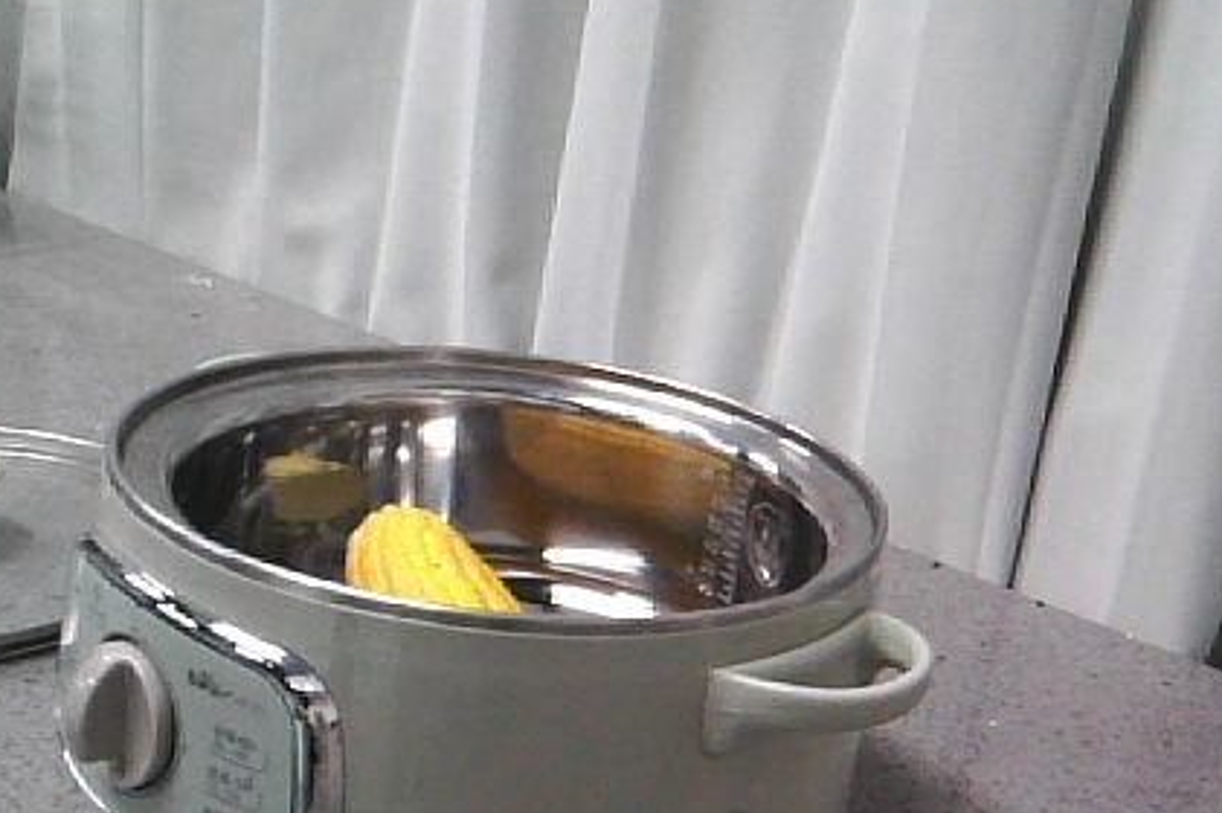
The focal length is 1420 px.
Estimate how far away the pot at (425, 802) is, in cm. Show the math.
True size ≈ 22.3 cm
Edges: (63, 628), (861, 730)
Size in pixels = √((861 - 63)² + (730 - 628)²) = 804 px
Depth = focal length × true size / size in pixels = 1420 × 22.3 / 804 = 39.4 cm
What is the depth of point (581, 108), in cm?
88.8
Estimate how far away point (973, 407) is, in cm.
77.7
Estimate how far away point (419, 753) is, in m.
0.355
